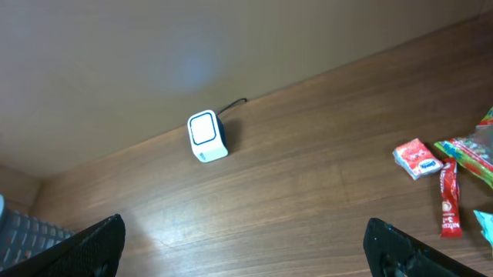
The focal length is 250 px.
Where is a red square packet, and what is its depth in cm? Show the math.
Position in the image: (417, 158)
Opposite edges: (406, 171), (427, 149)
Span in the image = √((427 - 406)² + (171 - 149)²) = 30 px
Real span ≈ 6.3 cm
Distance from the camera = focal length · real span / span in the image = 250 · 6.3 / 30 = 52.5 cm
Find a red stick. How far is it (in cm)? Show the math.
Position in the image: (449, 201)
Opposite edges: (450, 158), (451, 237)
Span in the image = √((451 - 450)² + (237 - 158)²) = 79 px
Real span ≈ 14.6 cm
Distance from the camera = focal length · real span / span in the image = 250 · 14.6 / 79 = 46.2 cm
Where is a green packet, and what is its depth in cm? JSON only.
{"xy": [470, 154], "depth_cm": 46.0}
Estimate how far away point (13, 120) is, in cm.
72.9
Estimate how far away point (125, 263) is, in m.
0.664
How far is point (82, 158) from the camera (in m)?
0.934
